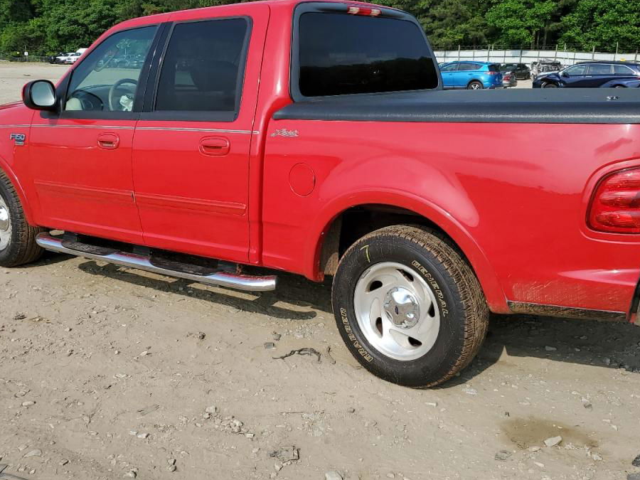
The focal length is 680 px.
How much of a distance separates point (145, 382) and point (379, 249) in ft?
5.05

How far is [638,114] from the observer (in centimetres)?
277

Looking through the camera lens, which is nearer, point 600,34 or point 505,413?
point 505,413

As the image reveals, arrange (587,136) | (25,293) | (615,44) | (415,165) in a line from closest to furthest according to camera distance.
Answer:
(587,136) < (415,165) < (25,293) < (615,44)

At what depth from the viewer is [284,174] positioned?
155 inches

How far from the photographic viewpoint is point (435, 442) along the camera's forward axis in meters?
3.26

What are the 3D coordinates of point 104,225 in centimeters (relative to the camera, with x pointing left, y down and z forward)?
(159, -11, 506)

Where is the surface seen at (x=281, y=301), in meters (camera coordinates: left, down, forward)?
(0.29, 0.46, 5.15)

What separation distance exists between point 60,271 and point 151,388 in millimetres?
2496

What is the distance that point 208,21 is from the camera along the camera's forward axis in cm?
441

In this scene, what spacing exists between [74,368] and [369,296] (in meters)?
1.81

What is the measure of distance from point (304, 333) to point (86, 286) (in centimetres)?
203

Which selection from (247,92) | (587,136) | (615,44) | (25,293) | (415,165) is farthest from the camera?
(615,44)

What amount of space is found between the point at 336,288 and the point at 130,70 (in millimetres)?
2253

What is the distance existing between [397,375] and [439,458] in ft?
2.18

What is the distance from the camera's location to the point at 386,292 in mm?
3779

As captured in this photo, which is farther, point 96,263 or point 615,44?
point 615,44

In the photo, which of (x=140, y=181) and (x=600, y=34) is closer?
(x=140, y=181)

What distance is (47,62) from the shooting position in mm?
78134

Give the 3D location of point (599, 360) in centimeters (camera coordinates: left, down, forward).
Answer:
(-170, 73, 406)

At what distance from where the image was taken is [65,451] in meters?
3.22

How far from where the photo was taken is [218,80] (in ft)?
14.0

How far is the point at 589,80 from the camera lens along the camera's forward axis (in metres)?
28.3
